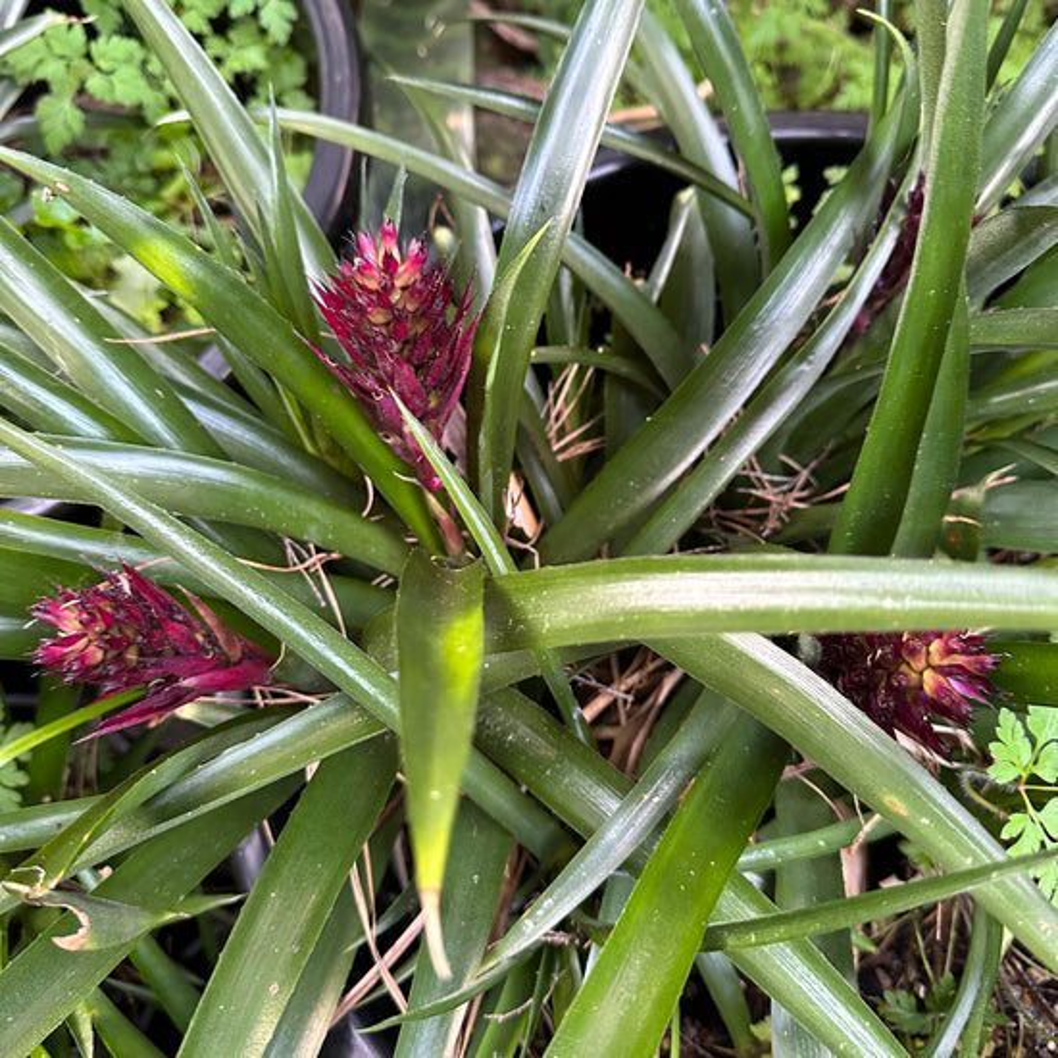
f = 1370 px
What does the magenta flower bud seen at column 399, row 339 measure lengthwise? 113 mm
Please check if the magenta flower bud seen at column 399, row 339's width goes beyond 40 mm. yes
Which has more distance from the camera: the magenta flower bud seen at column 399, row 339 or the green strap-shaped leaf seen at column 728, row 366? the green strap-shaped leaf
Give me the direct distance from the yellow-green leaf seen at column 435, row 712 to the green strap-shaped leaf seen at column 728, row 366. 284 mm
